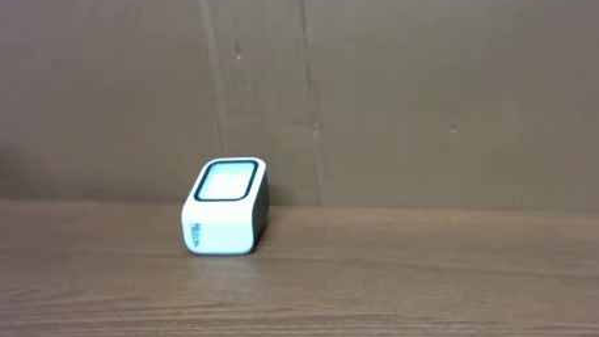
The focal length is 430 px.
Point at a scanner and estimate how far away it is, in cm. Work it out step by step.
Location: (227, 207)
Opposite edges: (182, 206), (269, 206)
Apparent size = 269 - 182 = 87 px
Real size ~ 10.9 cm
Distance from the camera = focal length * real size / apparent size = 430 * 10.9 / 87 = 53.9 cm
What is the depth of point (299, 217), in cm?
61.8
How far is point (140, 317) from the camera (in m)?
0.42
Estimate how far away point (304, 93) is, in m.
0.59
